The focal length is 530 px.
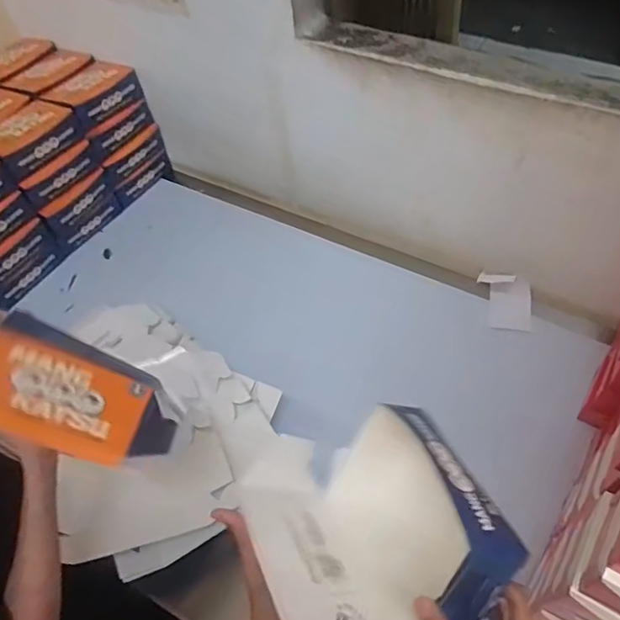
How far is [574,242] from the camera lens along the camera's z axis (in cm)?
94.1

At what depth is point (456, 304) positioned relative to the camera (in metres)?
1.109

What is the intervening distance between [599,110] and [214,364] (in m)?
0.726

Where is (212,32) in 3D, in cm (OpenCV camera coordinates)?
(-18.1, -53.0, 110.6)

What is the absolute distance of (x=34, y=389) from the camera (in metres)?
0.570

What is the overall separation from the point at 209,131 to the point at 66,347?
822 mm

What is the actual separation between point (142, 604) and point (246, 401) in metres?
0.419

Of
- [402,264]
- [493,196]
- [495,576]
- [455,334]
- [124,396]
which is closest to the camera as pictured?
[495,576]

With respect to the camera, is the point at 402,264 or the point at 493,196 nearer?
the point at 493,196

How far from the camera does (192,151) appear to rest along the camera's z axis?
55.14 inches

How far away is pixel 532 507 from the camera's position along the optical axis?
1017mm

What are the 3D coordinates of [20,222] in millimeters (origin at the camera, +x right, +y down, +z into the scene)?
(-576, -169, 1156)

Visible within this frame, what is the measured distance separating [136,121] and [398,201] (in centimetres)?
64.1

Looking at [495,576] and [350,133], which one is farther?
[350,133]

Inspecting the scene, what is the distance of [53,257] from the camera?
48.87 inches

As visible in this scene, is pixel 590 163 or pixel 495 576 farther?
pixel 590 163

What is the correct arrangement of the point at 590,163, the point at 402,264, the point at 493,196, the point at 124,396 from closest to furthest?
the point at 124,396 < the point at 590,163 < the point at 493,196 < the point at 402,264

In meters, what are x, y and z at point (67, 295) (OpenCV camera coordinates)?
(-0.526, -0.025, 1.236)

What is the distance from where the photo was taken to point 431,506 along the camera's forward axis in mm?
486

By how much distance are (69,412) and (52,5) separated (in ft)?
3.659

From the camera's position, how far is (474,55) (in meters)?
0.893

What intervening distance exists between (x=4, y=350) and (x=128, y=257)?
0.739 metres

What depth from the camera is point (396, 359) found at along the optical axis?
113.0 cm
